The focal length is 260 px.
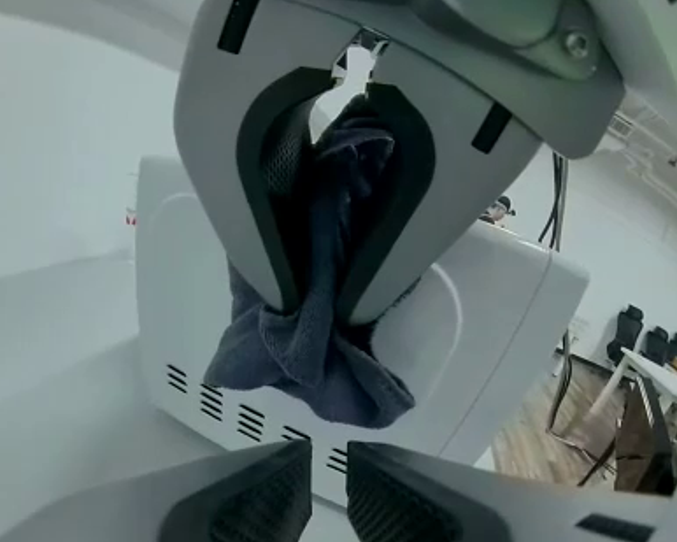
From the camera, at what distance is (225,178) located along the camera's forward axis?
3.52 inches

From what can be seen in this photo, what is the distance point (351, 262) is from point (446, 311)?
5.7cm

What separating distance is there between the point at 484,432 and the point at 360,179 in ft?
0.512

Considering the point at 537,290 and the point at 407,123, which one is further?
the point at 537,290

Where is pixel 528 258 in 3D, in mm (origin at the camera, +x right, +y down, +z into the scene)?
(90, -9, 113)

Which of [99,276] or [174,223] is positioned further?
[99,276]

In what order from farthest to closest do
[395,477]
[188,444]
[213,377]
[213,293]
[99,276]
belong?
[99,276]
[188,444]
[213,293]
[213,377]
[395,477]

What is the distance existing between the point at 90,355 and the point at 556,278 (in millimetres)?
481

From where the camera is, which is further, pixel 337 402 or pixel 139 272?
pixel 139 272

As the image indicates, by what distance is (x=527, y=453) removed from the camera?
1324 millimetres

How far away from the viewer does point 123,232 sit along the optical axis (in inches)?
22.57

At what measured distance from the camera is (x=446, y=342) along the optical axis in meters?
0.129

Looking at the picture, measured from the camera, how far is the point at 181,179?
0.161 m

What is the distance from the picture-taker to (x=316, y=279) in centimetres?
11.2

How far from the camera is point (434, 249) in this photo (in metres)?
0.098

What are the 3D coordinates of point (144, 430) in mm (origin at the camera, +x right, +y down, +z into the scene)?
(-195, 152, 197)

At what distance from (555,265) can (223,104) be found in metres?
0.151

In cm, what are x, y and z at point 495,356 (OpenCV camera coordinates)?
(8.3, 4.2, 12.3)

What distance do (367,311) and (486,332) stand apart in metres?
0.066

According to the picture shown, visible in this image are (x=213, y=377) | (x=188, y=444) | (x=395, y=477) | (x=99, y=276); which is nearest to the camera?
(x=395, y=477)

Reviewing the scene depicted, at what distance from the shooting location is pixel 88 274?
0.485 m

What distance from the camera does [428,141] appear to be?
3.11 inches

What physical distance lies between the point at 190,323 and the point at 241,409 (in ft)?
0.251
